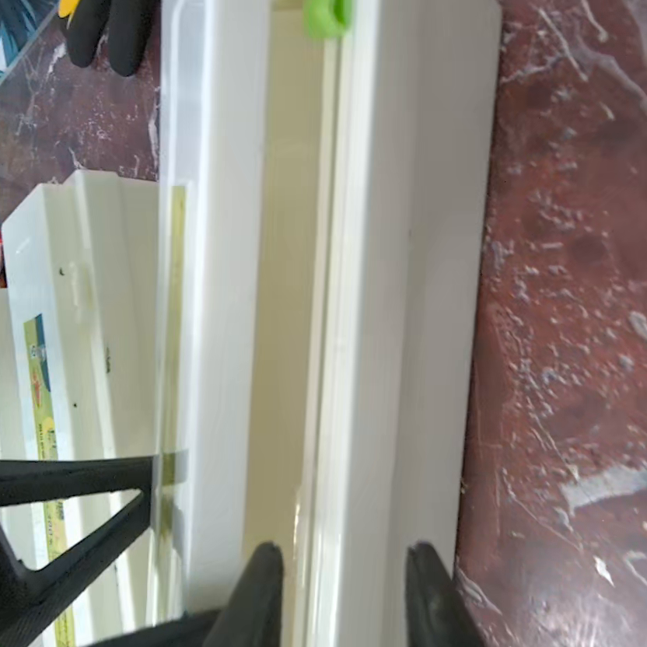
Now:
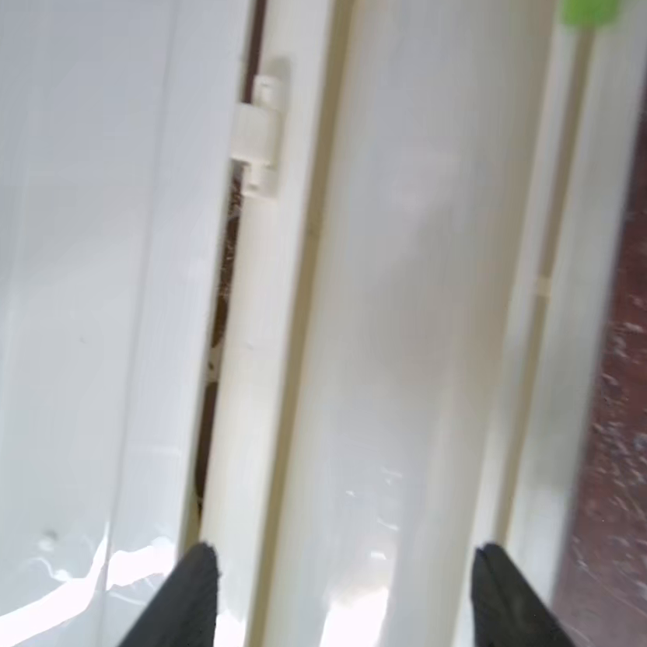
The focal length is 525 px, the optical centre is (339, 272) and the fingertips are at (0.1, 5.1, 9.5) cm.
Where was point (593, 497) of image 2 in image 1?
[515, 430]
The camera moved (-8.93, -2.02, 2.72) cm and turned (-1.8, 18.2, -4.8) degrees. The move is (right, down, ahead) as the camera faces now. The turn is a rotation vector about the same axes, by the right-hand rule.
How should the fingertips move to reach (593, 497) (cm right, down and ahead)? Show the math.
In image 1: (515, 430)
Lens distortion: small
Without the rotation = (515, 430) rotated by (1.8, -18.2, 4.8) degrees = (329, 412)
Shift in x = 329 − 593 = -264 px
Pixels from centre = 329 − 339 = -10 px
Depth = (focal length × move right − pixels from centre × move ahead) / shift = (525 × (-8.93) − (-10) × 2.72) / (-264) = (-4688.25 − (-27.2)) / (-264) = -4661.05 / (-264) = 17.7 cm
Right of the camera ≈ 8.6 cm
Down from the camera ≈ 7.1 cm
Offset = (right, down, depth) − fingertips = (8.6, 7.1, 17.7) − (0.1, 5.1, 9.5) = (8.5, 2.0, 8.2) cm
Would the fingertips close on that exact spot? no
